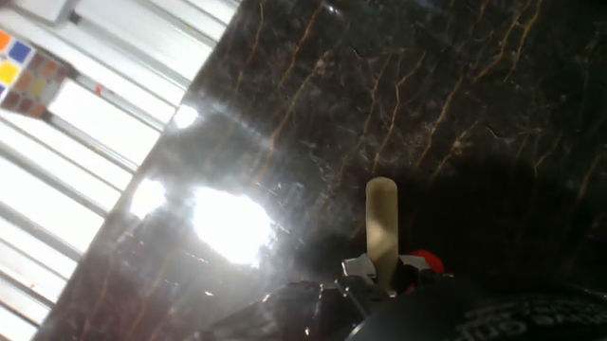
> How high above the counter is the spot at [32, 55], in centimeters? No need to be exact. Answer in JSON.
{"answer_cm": 5}
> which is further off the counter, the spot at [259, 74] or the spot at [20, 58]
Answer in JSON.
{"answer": "spot at [20, 58]"}
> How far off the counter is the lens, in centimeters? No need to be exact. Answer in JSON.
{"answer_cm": 39}
